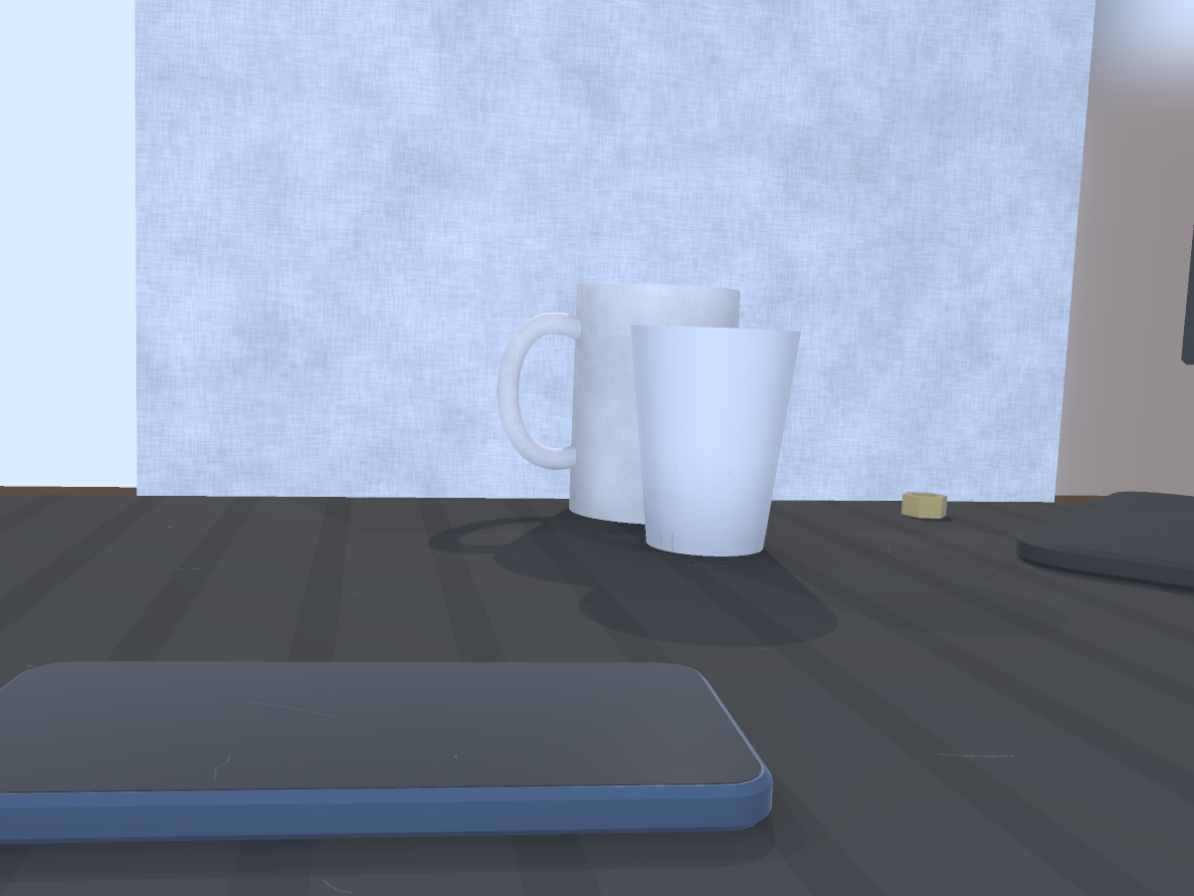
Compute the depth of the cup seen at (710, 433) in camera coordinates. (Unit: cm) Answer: 40.0
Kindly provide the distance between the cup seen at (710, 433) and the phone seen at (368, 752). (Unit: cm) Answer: 23.6
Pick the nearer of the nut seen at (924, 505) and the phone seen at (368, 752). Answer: phone
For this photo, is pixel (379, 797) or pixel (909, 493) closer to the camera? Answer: pixel (379, 797)
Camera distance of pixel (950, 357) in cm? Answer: 95.1
